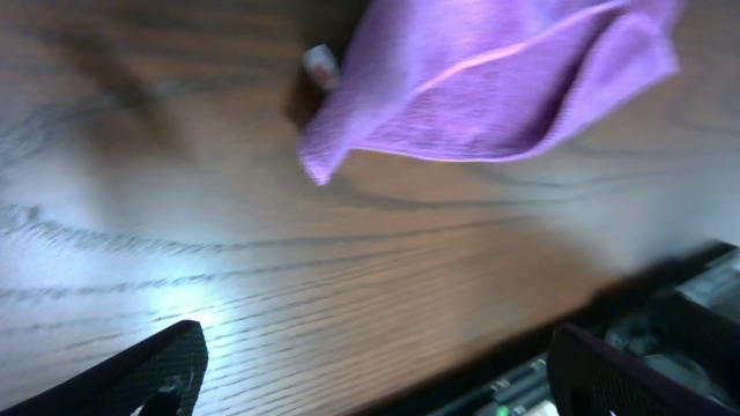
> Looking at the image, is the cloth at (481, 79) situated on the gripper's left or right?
right
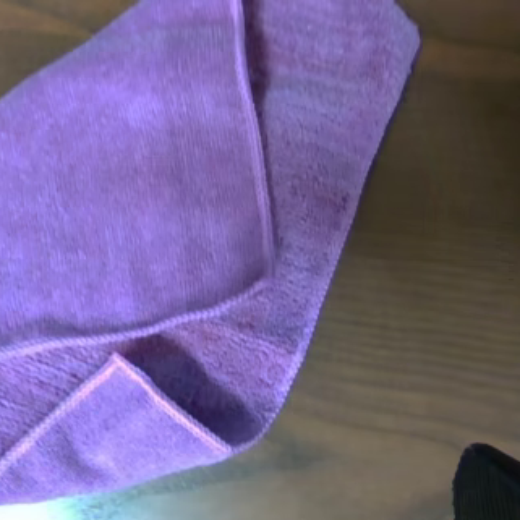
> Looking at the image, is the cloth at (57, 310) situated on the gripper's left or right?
left
